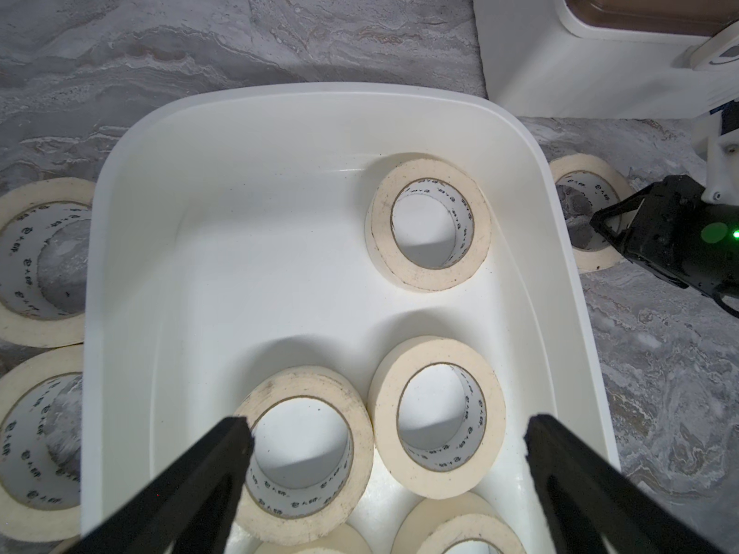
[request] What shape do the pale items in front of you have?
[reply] Ring-shaped, with hollow centres
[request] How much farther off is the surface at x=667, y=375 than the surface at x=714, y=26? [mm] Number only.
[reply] 113
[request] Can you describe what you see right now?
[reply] I see a white plastic bin holding several cream rolls of tape, with more rolls outside it on a grey marbled surface and a black gripper with a green light at the right.
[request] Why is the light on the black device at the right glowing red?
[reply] The light on the black device is green, not red.
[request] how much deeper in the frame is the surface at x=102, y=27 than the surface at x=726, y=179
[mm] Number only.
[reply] 61
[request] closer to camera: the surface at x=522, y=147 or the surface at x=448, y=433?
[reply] surface at x=522, y=147
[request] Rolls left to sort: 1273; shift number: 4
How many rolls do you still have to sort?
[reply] 1273 rolls
